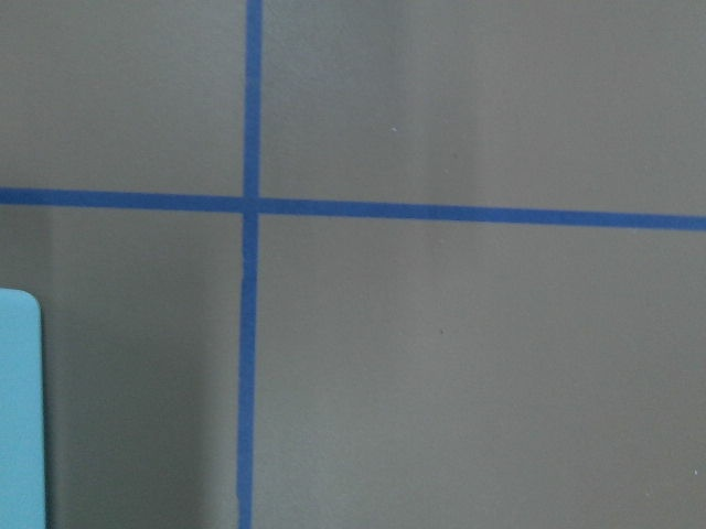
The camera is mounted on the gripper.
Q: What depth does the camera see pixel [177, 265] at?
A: approx. 324 mm
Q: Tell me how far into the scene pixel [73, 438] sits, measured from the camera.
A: approx. 318 mm
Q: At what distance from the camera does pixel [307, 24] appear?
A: approx. 334 mm
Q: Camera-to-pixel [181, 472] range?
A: approx. 324 mm
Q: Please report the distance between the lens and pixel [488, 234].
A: approx. 344 mm
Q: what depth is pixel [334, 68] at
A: approx. 335 mm
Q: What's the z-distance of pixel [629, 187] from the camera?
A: approx. 354 mm
